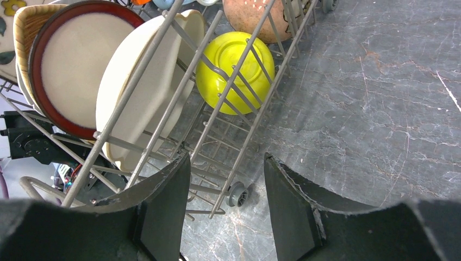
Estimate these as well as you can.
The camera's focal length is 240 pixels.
- How far should I advance the hand so its fingertips are level with the lime-green bowl at [224, 49]? Use mm.
= 178
- To grab the speckled tan glazed bowl at [244, 11], do I steer left or right?
= right
- How far apart sideways are the gripper tips and the lime-green bowl at [224, 49], and in what direction? Use mm. Count right as positive.
= -4
- Quick check: fingertips to the speckled tan glazed bowl at [244, 11], along the approach axis, how far? Use mm.
= 232
